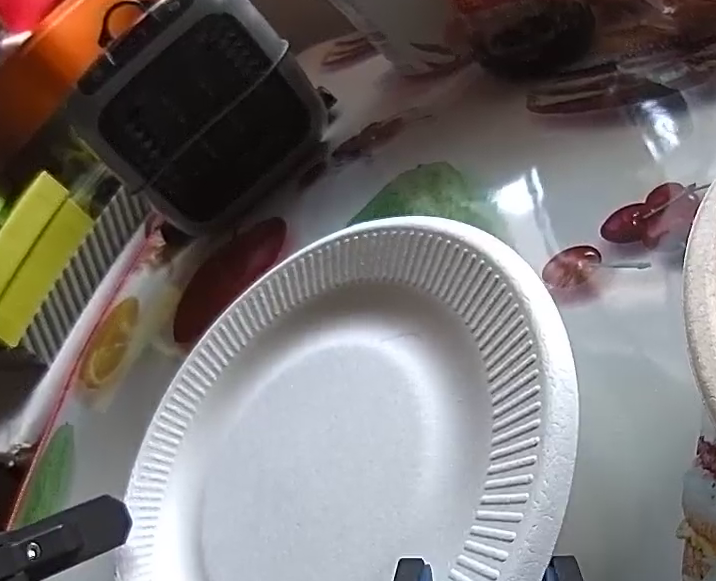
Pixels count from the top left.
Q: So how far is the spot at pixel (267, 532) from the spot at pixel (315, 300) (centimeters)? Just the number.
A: 8.2
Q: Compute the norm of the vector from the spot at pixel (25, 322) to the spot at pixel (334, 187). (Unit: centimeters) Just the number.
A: 36.1
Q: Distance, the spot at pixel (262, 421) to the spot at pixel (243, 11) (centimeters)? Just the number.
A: 23.0
